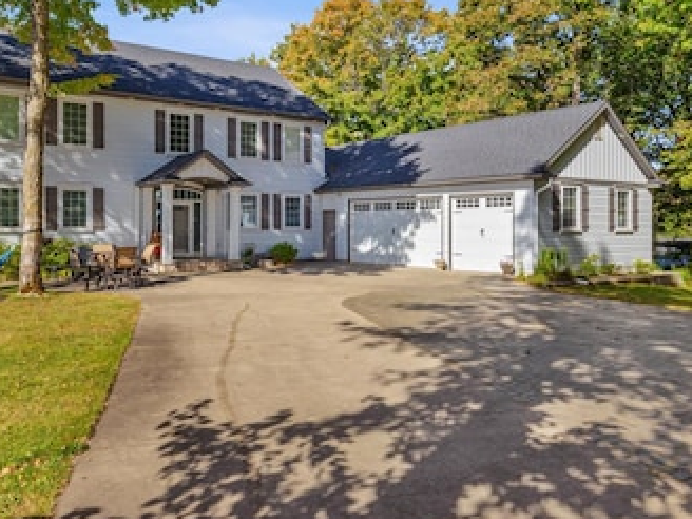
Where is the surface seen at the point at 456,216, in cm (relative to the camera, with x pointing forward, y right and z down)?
(2067, 391, -166)

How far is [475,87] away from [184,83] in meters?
15.7

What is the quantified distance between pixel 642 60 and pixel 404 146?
39.3ft

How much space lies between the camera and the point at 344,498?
4.39m

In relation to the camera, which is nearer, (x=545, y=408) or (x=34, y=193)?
(x=545, y=408)

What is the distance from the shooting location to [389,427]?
5.80m

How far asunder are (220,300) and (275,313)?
6.81ft

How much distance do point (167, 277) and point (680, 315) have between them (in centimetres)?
1359

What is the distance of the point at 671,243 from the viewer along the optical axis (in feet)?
88.3

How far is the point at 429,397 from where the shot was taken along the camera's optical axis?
6.68 m

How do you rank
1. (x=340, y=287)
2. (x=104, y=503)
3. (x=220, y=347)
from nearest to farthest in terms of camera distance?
(x=104, y=503), (x=220, y=347), (x=340, y=287)

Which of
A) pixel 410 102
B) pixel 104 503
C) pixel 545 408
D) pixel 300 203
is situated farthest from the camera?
pixel 410 102

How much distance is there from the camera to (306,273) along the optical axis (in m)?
19.4

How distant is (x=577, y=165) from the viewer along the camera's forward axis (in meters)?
19.7

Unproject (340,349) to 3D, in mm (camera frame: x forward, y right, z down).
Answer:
(8800, -106, 1284)

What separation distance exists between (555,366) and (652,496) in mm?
3651

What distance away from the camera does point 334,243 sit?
25.0 m

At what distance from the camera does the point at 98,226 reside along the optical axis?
18989 millimetres

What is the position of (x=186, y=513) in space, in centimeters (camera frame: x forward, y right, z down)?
(411, -110, 171)

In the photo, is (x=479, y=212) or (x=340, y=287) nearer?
(x=340, y=287)

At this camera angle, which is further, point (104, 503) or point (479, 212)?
point (479, 212)

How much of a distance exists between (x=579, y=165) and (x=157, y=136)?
1497cm

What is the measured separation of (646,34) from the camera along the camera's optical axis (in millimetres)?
23572
